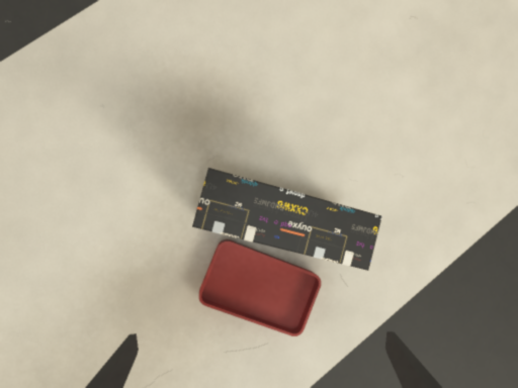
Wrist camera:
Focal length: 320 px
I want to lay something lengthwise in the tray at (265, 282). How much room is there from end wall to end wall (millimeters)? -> 71 mm
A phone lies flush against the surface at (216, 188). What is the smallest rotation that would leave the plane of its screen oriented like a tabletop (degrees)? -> 0°
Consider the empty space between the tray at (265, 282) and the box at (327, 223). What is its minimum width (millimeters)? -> 9 mm
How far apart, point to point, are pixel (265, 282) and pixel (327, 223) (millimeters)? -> 78 mm
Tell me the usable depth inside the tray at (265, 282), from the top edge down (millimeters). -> 8 mm
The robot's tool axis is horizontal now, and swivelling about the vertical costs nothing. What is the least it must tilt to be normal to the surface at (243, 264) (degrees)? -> 90°
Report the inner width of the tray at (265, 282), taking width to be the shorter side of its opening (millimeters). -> 40 mm
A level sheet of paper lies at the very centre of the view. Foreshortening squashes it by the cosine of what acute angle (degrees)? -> 9°
